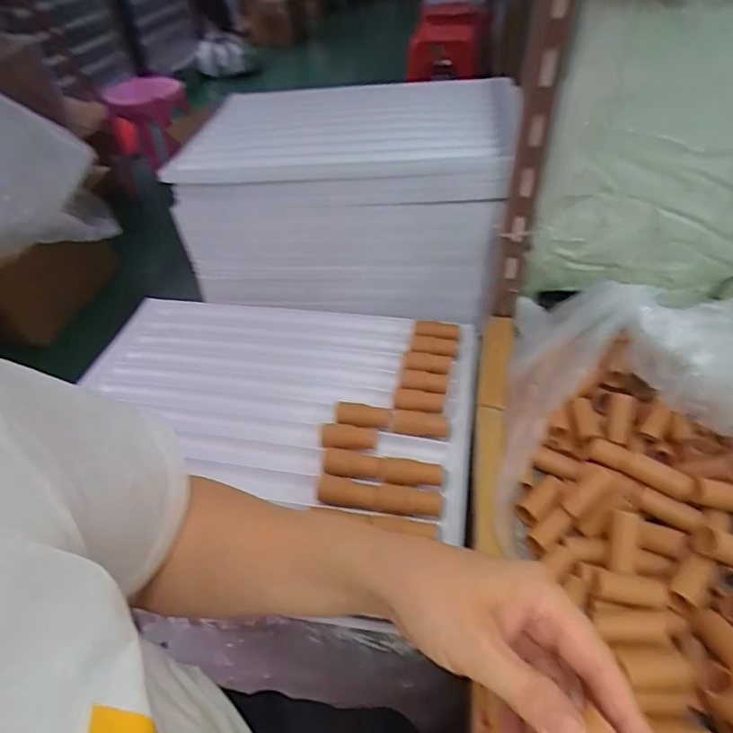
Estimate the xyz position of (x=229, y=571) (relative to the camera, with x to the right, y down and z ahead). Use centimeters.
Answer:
(-8.5, 12.8, 31.6)

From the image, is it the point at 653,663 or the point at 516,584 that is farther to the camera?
the point at 653,663

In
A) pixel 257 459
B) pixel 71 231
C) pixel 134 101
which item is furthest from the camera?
pixel 134 101

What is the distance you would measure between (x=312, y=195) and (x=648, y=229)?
38.3 cm

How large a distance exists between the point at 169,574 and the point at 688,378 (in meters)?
0.405

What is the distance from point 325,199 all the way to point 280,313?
0.510 feet

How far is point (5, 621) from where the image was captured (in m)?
0.162

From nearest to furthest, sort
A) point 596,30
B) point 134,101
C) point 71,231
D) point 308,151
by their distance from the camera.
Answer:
point 596,30
point 308,151
point 71,231
point 134,101

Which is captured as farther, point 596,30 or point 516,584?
point 596,30

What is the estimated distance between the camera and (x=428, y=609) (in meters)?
0.238

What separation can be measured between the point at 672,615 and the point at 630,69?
0.446 m

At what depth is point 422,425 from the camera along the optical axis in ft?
1.717

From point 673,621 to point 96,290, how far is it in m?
1.682

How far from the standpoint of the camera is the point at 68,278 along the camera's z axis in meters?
1.551

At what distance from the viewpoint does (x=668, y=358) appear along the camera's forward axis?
1.362 feet

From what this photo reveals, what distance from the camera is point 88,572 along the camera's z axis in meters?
0.193

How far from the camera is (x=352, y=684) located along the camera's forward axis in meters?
0.612

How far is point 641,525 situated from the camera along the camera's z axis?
1.301ft

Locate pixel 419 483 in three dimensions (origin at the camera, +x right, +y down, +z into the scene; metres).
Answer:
(0.050, 0.110, 0.478)

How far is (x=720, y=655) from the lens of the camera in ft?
1.070

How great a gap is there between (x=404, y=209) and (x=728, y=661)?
1.684 feet

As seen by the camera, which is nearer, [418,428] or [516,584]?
[516,584]

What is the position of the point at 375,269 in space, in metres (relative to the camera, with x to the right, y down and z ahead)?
(0.012, -0.131, 0.690)
